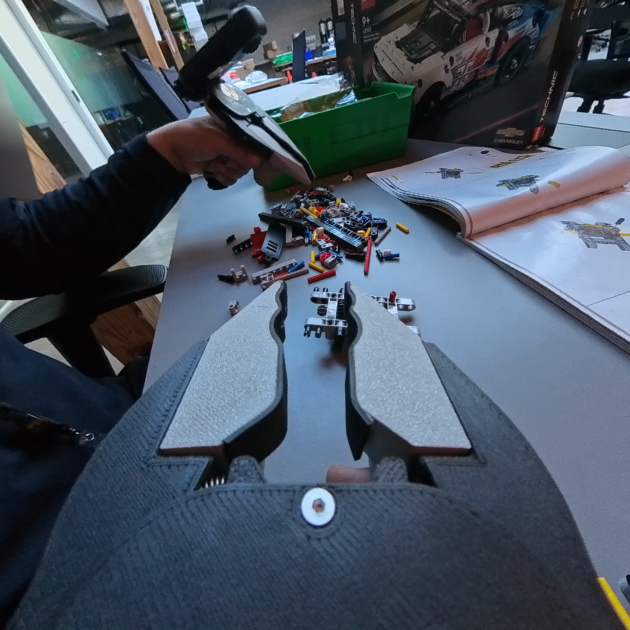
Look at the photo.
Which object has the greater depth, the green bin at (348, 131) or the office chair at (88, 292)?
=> the green bin
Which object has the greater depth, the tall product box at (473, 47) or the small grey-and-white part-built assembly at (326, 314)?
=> the tall product box
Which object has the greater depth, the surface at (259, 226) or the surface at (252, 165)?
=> the surface at (259, 226)
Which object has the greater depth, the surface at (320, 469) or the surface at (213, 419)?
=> the surface at (320, 469)
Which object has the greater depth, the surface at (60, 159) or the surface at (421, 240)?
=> the surface at (60, 159)
